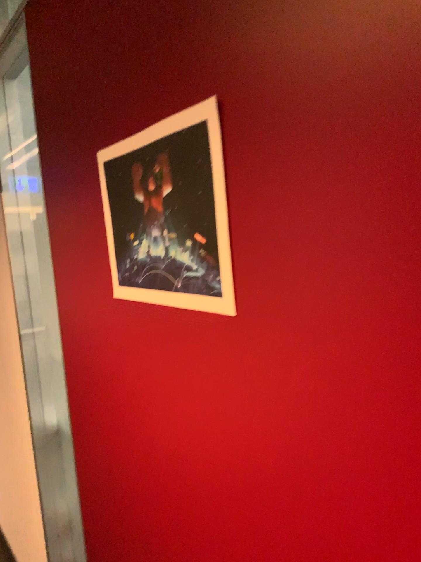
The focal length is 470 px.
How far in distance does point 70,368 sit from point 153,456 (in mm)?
419

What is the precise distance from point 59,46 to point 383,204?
2.85 ft

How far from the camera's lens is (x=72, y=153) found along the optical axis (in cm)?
102

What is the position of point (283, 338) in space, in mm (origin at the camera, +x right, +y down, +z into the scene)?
(86, 74, 549)

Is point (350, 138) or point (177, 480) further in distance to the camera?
point (177, 480)

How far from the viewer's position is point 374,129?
42cm

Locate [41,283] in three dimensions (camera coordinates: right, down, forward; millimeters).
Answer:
(-576, 29, 1599)

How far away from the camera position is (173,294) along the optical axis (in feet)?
2.40

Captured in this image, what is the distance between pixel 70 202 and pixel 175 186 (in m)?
0.46

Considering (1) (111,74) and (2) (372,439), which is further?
(1) (111,74)

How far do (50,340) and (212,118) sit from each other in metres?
1.26

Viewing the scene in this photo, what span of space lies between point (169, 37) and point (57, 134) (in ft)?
1.69

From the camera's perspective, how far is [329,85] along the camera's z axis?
45cm

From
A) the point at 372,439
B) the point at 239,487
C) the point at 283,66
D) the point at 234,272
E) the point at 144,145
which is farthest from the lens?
the point at 144,145

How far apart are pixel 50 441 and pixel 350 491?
4.78ft

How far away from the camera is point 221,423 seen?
0.67 metres

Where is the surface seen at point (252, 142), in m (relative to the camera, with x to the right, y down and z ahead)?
(0.05, -0.16, 0.55)

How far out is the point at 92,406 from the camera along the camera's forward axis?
112 centimetres

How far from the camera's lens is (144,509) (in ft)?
3.06

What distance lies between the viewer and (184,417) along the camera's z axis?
76 centimetres

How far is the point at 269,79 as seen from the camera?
1.68 feet

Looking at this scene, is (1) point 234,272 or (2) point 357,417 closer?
(2) point 357,417

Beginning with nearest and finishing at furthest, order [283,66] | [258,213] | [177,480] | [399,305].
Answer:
[399,305]
[283,66]
[258,213]
[177,480]
